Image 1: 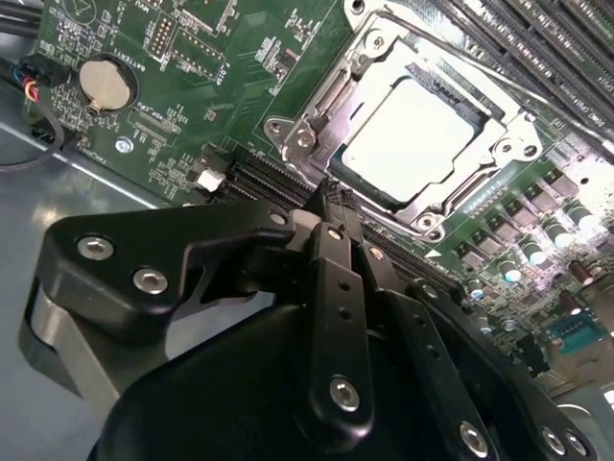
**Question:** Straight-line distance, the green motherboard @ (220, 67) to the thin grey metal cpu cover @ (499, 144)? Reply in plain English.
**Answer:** That's roughly 4.6 inches.

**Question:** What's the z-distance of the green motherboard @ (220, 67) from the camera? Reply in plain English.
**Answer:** 5.9 inches or so.

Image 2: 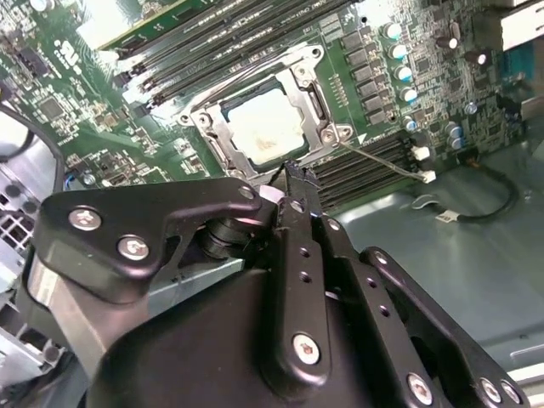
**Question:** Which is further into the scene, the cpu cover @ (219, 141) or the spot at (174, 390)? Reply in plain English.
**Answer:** The cpu cover @ (219, 141) sits farther back.

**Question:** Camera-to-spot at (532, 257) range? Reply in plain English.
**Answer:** 6.9 inches from the camera.

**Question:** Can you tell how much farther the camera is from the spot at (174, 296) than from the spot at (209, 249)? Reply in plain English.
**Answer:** Roughly 6.9 inches farther from the camera.

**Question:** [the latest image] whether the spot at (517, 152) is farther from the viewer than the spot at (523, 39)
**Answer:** Yes.

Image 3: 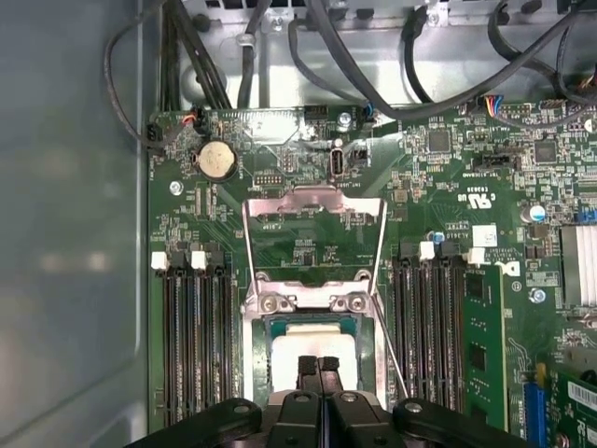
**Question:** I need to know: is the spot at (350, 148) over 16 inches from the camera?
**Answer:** No.

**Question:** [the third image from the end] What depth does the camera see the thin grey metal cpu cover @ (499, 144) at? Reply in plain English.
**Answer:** It's roughly 6.0 inches from the lens.

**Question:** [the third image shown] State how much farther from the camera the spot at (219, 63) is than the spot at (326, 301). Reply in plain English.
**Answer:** 1.3 inches farther.

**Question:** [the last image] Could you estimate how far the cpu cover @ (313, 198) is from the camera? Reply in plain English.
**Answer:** Close to 7.9 inches.

